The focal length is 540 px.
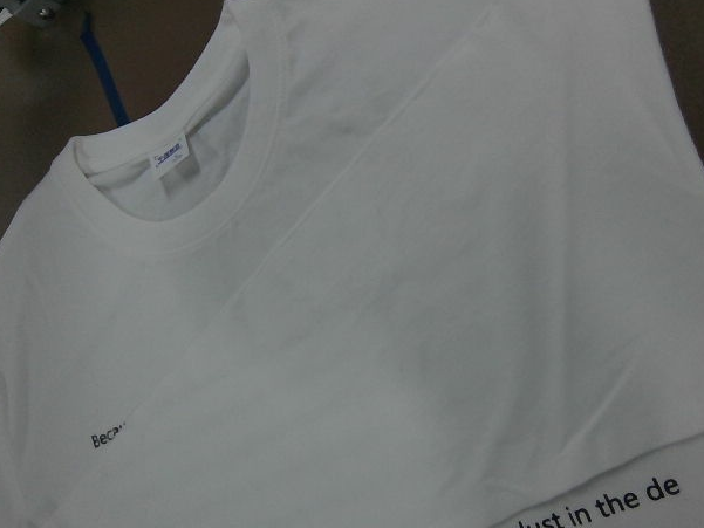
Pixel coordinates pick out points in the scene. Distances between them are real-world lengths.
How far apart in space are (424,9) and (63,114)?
272 mm

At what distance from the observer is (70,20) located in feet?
1.305

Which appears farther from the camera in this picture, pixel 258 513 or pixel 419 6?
pixel 258 513

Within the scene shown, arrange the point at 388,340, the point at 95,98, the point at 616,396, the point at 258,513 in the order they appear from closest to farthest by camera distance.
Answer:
the point at 616,396
the point at 388,340
the point at 258,513
the point at 95,98

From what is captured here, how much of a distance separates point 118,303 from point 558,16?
0.315 meters

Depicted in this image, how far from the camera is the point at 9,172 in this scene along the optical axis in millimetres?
418

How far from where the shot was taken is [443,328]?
27.7 cm

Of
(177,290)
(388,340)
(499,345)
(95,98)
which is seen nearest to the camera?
(499,345)

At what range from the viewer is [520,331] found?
261 millimetres

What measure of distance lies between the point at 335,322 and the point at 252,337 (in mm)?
56

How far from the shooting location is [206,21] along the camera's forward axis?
0.349 metres

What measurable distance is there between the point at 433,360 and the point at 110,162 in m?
0.257

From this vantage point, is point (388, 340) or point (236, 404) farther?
point (236, 404)

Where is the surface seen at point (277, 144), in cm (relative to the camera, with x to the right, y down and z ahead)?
(-4.5, -7.1, 32.4)

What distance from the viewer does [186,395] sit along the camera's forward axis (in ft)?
1.116

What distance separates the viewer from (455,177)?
11.00 inches

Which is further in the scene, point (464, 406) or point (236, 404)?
point (236, 404)

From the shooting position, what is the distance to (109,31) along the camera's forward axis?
15.06 inches

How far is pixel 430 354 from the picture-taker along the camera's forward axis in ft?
0.916

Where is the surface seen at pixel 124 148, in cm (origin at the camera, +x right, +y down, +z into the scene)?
(-15.3, -7.8, 36.8)

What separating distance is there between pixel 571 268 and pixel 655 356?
52 mm

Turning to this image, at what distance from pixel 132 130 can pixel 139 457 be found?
0.215 metres

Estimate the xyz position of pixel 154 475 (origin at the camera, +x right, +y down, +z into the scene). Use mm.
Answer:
(-126, 135, 347)
